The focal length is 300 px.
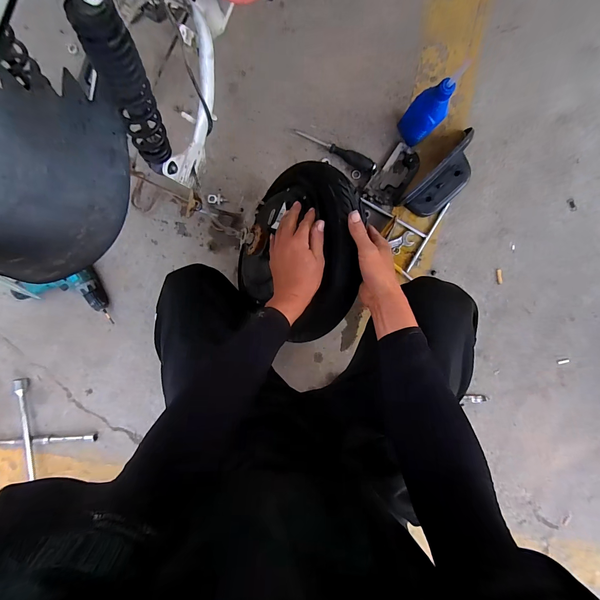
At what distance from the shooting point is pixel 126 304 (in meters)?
0.760

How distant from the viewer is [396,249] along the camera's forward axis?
72.7 cm

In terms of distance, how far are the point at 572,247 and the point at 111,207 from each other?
0.964 metres

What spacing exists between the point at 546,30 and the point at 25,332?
1397 mm

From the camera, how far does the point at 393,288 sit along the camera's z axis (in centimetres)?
40.6

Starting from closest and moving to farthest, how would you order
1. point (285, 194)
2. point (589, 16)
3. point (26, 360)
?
1. point (285, 194)
2. point (589, 16)
3. point (26, 360)

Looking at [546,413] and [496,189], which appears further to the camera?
[546,413]

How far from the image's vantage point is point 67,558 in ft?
0.603

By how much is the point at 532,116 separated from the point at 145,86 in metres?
0.790

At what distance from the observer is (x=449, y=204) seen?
704 millimetres

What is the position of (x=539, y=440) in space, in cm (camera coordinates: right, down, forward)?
(64.1, 37.6, 79.2)

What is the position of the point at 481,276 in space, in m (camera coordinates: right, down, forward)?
(0.447, -0.058, 0.731)

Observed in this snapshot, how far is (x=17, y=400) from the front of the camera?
0.752 m

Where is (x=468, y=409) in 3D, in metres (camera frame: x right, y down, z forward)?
(0.438, 0.285, 0.769)

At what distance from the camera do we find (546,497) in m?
0.805

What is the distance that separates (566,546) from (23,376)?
5.075 ft

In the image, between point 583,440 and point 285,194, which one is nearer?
point 285,194

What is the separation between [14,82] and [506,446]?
3.834 ft

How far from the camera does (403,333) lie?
388 millimetres

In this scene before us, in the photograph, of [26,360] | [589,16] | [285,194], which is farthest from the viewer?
[26,360]

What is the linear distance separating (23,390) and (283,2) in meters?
1.126

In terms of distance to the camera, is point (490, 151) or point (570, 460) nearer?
point (490, 151)

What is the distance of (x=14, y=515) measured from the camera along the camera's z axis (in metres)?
0.209
